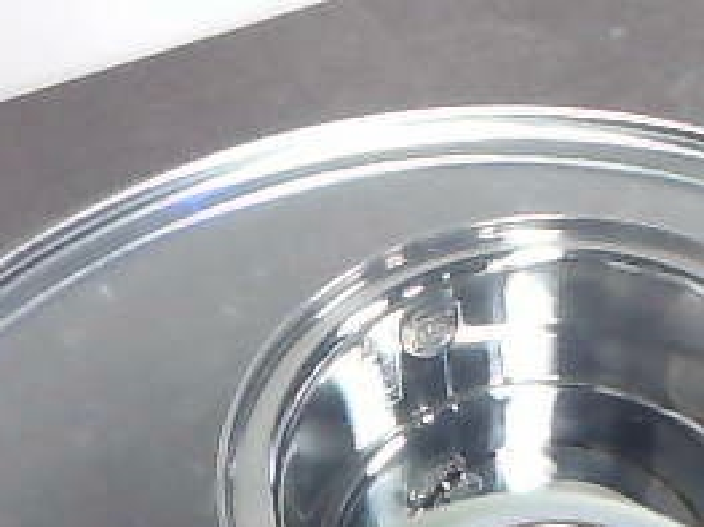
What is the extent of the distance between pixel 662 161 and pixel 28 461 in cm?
44.5

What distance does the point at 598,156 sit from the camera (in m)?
0.243

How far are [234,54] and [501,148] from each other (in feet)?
1.995

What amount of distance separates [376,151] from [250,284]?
422 mm

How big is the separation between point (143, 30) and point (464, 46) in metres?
0.205

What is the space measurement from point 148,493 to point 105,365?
8.5cm

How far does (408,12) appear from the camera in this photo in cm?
84.7

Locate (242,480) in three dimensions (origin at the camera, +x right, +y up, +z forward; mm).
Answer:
(-39, -78, 442)

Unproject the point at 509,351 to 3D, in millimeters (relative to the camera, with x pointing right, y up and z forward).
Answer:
(58, -33, 453)

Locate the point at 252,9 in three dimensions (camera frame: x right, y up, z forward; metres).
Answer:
(-0.063, 0.168, 0.856)

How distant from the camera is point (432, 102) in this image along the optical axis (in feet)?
2.542

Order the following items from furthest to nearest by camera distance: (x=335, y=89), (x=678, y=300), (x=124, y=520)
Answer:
(x=335, y=89) > (x=124, y=520) > (x=678, y=300)

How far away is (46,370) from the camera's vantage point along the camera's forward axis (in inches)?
25.42

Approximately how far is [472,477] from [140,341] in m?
0.242

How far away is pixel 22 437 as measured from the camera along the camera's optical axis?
61.9cm

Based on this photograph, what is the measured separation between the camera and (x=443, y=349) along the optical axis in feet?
1.481

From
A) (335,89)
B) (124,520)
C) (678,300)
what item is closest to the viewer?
(678,300)

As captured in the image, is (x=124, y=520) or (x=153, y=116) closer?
(x=124, y=520)

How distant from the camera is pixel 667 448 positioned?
1.519 feet

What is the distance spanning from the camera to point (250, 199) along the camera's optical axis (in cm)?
23.2

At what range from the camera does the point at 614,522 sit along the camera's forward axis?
111 mm

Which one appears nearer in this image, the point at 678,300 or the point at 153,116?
the point at 678,300
